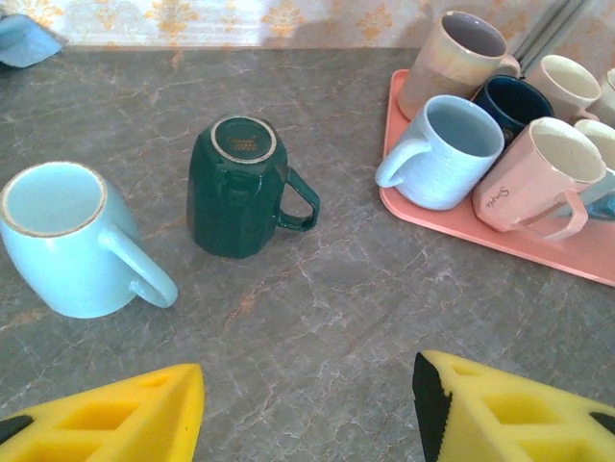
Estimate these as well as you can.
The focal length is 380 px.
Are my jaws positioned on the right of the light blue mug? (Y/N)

Y

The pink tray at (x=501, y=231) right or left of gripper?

right

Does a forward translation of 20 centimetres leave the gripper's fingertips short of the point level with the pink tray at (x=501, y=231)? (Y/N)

Y

